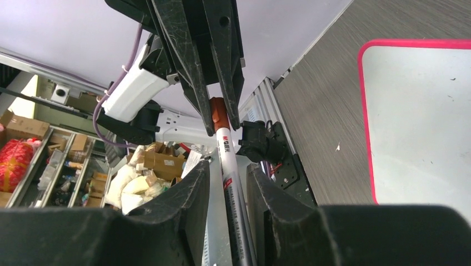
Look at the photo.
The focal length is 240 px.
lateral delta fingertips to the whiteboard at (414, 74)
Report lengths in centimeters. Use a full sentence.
The lateral shift required before the jaws line up with the whiteboard at (414, 74) is 17.2 centimeters to the right.
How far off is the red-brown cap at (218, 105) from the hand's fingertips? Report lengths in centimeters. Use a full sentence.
The red-brown cap at (218, 105) is located 5.4 centimeters from the end effector's fingertips.
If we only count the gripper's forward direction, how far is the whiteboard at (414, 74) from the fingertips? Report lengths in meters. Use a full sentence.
Moving straight along its axis, the tool tip reaches the level of the whiteboard at (414, 74) after 0.103 meters.
